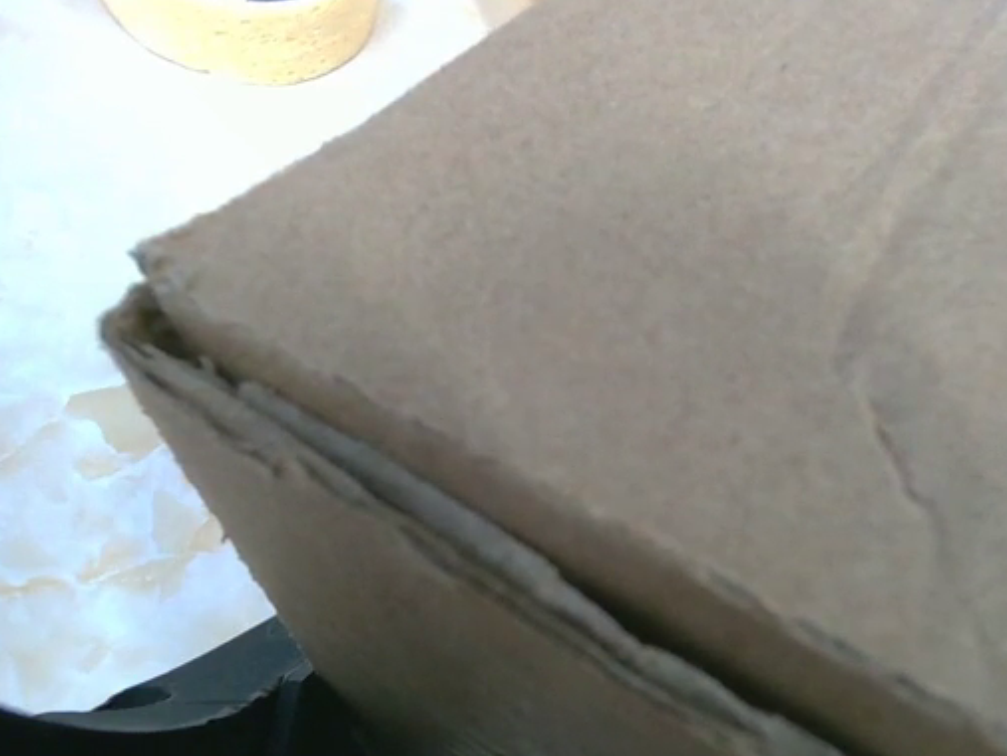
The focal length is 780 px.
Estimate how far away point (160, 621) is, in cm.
23.9
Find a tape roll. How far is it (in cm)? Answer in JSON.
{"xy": [259, 28], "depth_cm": 27.6}
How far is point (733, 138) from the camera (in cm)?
6.8
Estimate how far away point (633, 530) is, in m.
0.049
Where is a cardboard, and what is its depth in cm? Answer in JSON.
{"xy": [749, 293], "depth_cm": 5.9}
